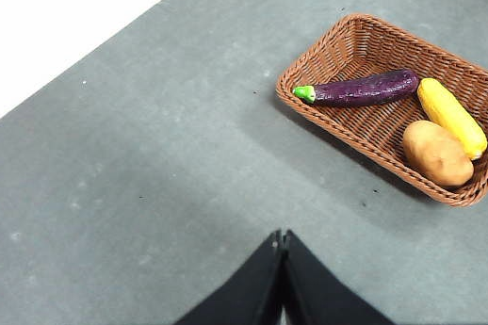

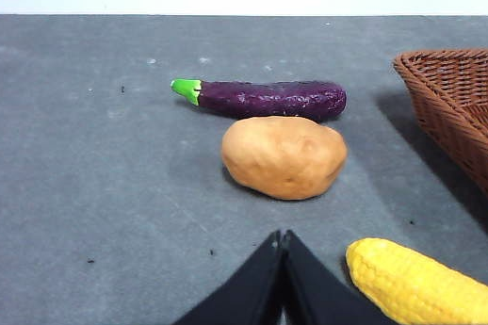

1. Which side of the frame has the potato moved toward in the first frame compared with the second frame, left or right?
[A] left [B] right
B
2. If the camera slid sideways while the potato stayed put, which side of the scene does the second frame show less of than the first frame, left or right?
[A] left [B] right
A
